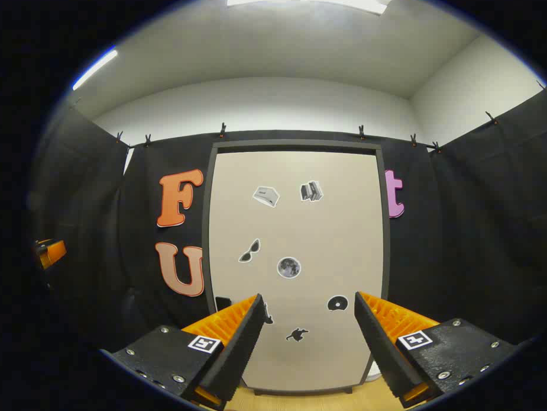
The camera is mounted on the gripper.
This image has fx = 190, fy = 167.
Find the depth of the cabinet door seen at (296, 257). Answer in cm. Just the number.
34.9
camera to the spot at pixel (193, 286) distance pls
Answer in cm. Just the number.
80.0
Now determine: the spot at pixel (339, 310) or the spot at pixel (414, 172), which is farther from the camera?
spot at pixel (414, 172)
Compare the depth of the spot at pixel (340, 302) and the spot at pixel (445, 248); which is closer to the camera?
spot at pixel (340, 302)
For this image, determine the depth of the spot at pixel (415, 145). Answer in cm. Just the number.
92.7
